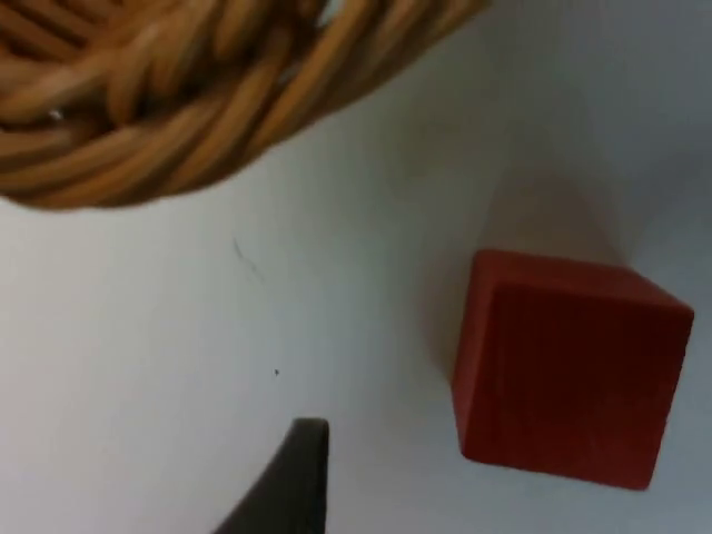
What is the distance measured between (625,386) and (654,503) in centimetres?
8.7

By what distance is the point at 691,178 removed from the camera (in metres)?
0.211

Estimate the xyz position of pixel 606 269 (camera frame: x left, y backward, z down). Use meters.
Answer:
(-0.078, -0.210, -0.005)

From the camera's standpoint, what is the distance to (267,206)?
22.3 centimetres

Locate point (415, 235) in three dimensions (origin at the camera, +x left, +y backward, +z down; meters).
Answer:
(-0.020, -0.221, -0.017)

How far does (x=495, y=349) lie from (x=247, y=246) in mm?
94

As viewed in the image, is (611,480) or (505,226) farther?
(505,226)

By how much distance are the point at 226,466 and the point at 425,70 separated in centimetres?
15.1

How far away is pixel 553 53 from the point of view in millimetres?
206

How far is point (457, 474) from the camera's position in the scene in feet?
0.777

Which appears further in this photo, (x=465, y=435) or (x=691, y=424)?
(x=691, y=424)

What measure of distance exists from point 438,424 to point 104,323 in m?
0.120

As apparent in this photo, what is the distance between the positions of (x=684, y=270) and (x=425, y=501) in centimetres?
11.6

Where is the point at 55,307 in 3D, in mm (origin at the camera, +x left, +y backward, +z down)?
(103, -235, 7)

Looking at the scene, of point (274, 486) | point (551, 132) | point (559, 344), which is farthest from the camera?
point (551, 132)

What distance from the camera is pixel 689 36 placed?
0.665 ft

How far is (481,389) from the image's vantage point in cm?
17.4

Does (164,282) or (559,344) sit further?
(164,282)

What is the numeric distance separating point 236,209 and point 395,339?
69 millimetres

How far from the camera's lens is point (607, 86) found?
8.15 inches

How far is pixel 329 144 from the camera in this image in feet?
0.711

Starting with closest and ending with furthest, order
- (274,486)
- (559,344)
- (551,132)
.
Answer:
(274,486) → (559,344) → (551,132)

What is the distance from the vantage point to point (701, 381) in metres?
0.224
